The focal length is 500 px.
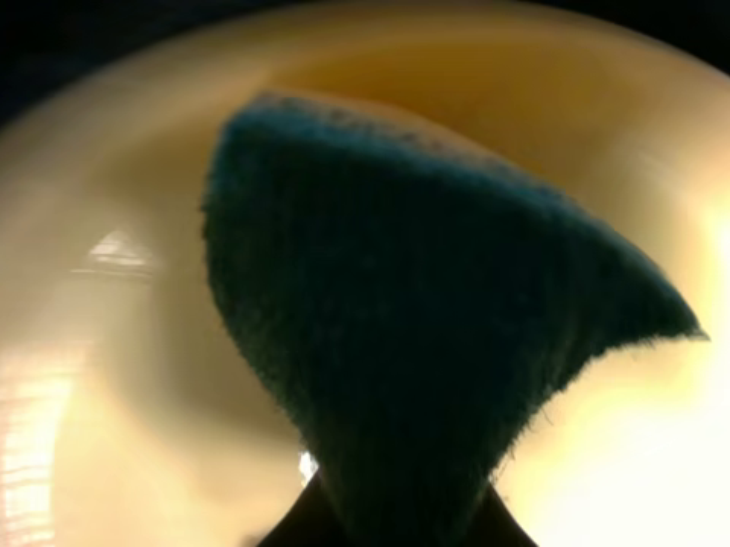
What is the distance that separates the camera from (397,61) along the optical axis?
0.071 meters

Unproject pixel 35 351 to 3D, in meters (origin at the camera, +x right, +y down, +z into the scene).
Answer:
(-0.055, 0.013, 0.086)

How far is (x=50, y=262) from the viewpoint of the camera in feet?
0.268

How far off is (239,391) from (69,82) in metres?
0.057

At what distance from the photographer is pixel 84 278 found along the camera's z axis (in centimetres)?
8.3

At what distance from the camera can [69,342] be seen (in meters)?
0.086

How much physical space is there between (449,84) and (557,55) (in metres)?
0.016

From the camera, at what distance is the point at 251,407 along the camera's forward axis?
9.4cm

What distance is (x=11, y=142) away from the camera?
0.076m

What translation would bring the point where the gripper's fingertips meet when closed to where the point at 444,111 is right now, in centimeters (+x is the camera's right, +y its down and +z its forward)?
(0.7, -5.9, -1.8)

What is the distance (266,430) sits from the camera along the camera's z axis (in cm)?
9.5

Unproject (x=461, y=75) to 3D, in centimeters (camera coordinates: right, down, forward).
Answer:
(1.4, -2.9, 7.2)

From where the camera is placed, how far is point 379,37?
0.072 metres

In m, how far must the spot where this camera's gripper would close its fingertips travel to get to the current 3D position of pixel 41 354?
0.064

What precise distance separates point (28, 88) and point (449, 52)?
62 mm

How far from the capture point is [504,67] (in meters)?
0.071

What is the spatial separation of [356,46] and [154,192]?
0.038 metres

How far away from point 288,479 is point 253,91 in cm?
7.1

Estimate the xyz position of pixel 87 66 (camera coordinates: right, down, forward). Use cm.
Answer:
(-4.0, -3.0, 7.3)
